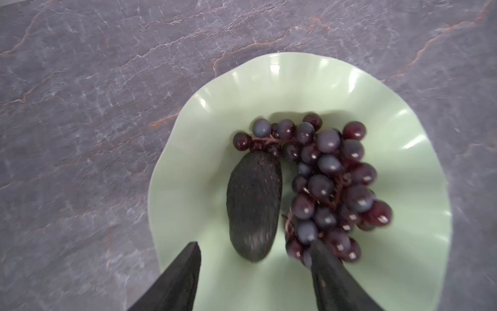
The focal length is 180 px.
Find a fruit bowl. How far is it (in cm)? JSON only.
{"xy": [282, 85], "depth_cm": 16.0}
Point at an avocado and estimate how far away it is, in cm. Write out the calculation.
Position in the image: (254, 185)
Edges: (226, 203), (279, 209)
Size in the image = sqrt((279 - 226)**2 + (209 - 203)**2) = 53 px
Physical size ~ 4.4 cm
Distance from the camera = focal length * physical size / size in the image = 180 * 4.4 / 53 = 14.9 cm
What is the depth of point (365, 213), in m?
0.126
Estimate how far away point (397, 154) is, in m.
0.152
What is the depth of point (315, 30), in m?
0.223
